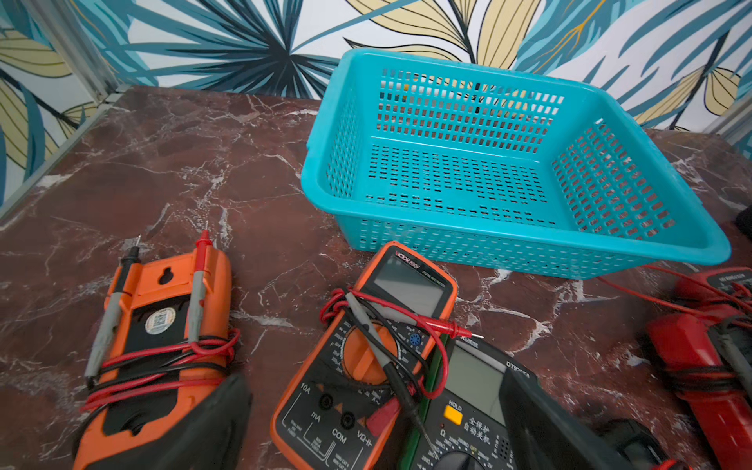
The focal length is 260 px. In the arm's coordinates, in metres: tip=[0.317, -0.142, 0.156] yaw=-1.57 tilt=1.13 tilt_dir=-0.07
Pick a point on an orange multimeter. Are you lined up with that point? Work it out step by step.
Orange multimeter: pixel (338, 389)
Spot straight below the gripper: (351, 414)
Offset right in the image ≈ -0.010 m
Offset up in the image ≈ 0.014 m
Image right, in the arm's axes = (cos(yaw), sin(yaw)) = (cos(-1.57), sin(-1.57)) = (0.001, -1.000)
Image up, in the arm's axes = (-sin(yaw), cos(yaw)) = (1.000, 0.001)
Move = offset right × image right + offset up × image up = -0.010 × (0.001, -1.000) + 0.014 × (1.000, 0.001) = (0.014, 0.010) m
Goal = tip + move = (0.317, -0.142) + (0.014, 0.010) = (0.331, -0.132) m
Distance to move = √(0.014² + 0.010²) = 0.017 m
Lined up (within 0.02 m)? 0.017 < 0.02, so yes
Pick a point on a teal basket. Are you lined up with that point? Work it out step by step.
Teal basket: pixel (492, 167)
Spot straight below the gripper: (351, 414)
Offset right in the image ≈ 0.199 m
Offset up in the image ≈ 0.299 m
Image right, in the arm's axes = (cos(yaw), sin(yaw)) = (cos(-1.57), sin(-1.57)) = (0.001, -1.000)
Image up, in the arm's axes = (-sin(yaw), cos(yaw)) = (1.000, 0.001)
Move = offset right × image right + offset up × image up = 0.199 × (0.001, -1.000) + 0.299 × (1.000, 0.001) = (0.299, -0.199) m
Goal = tip + move = (0.317, -0.142) + (0.299, -0.199) = (0.616, -0.341) m
Distance to move = √(0.299² + (-0.199)²) = 0.359 m
Lined up (within 0.02 m)? 0.359 ≥ 0.02, so no
